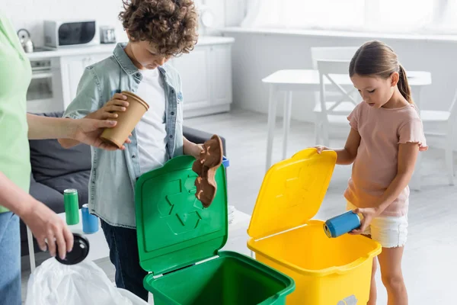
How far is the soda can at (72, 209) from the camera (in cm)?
233.8
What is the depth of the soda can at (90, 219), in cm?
226.0
